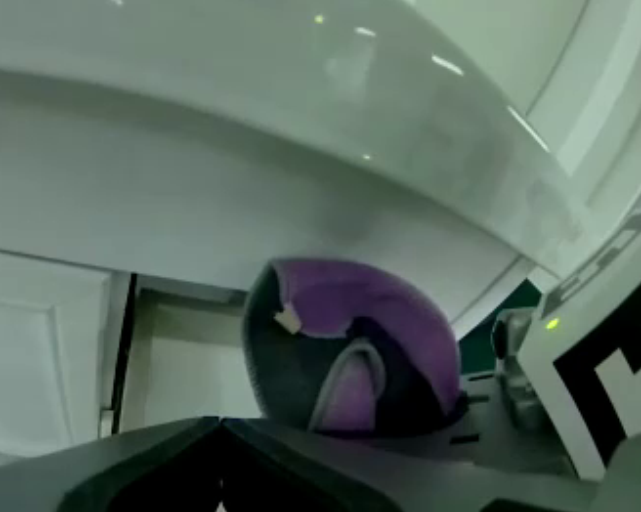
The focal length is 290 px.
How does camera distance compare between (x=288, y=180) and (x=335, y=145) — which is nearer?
(x=335, y=145)

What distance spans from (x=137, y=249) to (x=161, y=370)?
15.6 centimetres

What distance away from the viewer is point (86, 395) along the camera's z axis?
18.1 cm

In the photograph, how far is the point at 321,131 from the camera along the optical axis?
0.079 m

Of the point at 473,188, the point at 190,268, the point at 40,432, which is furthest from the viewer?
the point at 40,432

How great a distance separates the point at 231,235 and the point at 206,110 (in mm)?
74

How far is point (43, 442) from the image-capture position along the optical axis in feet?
0.742

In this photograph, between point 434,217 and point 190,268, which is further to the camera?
point 434,217

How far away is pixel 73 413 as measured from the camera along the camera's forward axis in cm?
19.5

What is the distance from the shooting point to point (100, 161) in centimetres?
8.7

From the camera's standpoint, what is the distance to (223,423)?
0.298 feet

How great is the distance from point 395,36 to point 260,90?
0.125 feet

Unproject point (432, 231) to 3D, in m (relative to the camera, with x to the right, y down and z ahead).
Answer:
(0.066, -0.014, 0.181)

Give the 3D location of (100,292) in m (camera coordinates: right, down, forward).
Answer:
(-0.112, 0.018, 0.122)

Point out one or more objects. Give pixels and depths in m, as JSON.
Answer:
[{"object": "open drawer", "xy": [182, 364], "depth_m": 0.239}]

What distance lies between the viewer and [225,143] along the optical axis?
0.339ft

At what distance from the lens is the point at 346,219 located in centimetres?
15.1

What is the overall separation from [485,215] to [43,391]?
33.0cm
